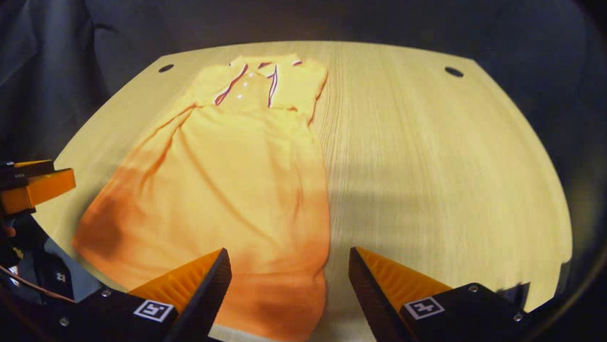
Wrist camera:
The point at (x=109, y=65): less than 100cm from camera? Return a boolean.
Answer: True
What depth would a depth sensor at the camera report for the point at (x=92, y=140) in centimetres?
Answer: 34.0cm.
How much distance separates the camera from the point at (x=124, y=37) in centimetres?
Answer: 47.6cm.
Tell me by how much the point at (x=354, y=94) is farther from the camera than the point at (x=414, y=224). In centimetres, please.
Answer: 15.4cm.
